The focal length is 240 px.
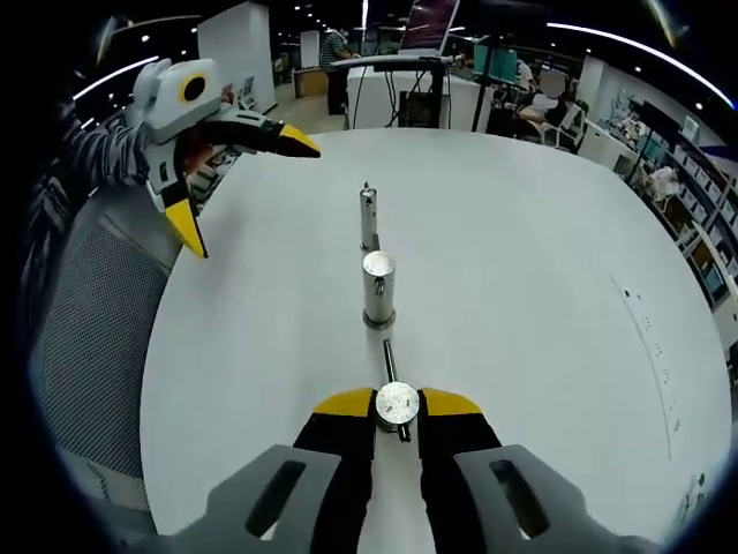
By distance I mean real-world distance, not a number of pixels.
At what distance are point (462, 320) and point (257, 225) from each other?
251 mm

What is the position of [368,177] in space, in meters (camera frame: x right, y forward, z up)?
(-0.023, 0.324, 0.149)

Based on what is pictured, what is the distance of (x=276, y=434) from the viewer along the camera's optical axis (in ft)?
0.442

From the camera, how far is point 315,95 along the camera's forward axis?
3693mm

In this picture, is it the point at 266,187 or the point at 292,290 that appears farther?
the point at 266,187

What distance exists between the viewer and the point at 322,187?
30.9 cm

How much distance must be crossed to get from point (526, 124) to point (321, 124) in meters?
2.430

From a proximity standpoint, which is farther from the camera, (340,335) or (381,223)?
(381,223)

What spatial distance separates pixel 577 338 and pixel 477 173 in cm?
28.9

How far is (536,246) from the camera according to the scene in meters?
0.251

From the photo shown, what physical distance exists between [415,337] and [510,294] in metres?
0.103

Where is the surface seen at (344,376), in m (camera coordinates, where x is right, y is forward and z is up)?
(-0.029, 0.165, -0.068)

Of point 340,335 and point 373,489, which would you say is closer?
point 373,489

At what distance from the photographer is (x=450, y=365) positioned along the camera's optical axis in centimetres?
17.1

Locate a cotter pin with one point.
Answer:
(390, 358)

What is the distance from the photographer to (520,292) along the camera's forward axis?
211 mm

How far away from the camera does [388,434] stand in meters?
0.140

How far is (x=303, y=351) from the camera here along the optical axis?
0.175 m
